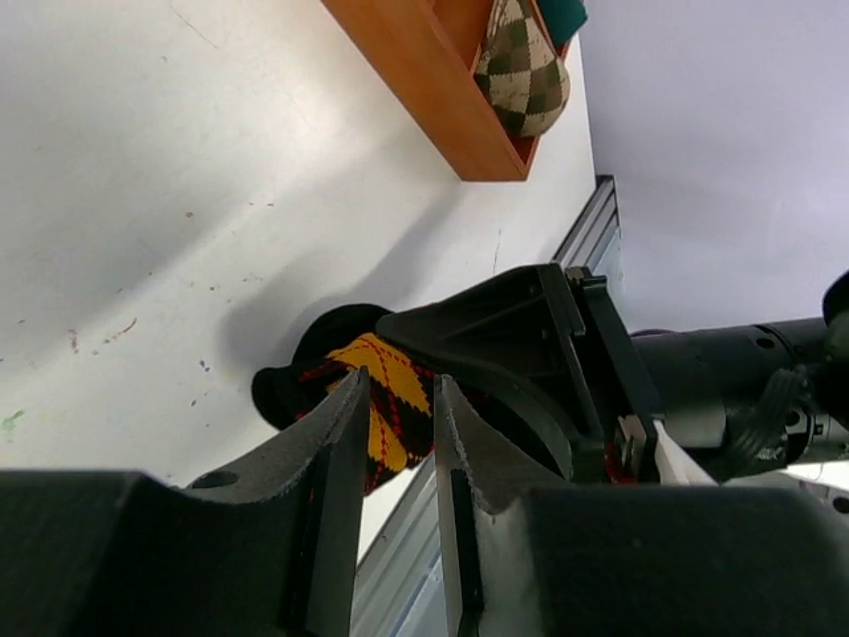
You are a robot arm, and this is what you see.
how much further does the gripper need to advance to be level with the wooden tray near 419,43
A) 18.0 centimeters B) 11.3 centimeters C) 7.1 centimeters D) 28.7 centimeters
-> A)
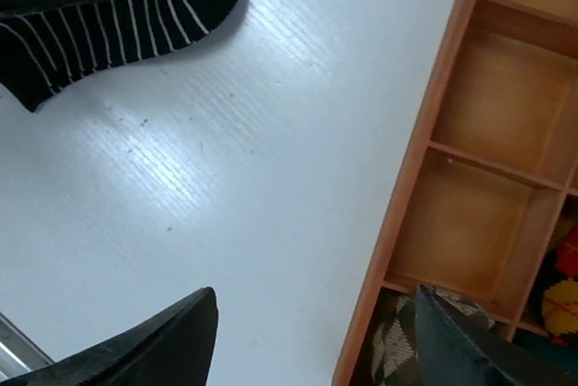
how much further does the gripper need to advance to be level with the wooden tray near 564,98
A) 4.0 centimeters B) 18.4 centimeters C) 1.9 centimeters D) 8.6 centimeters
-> B)
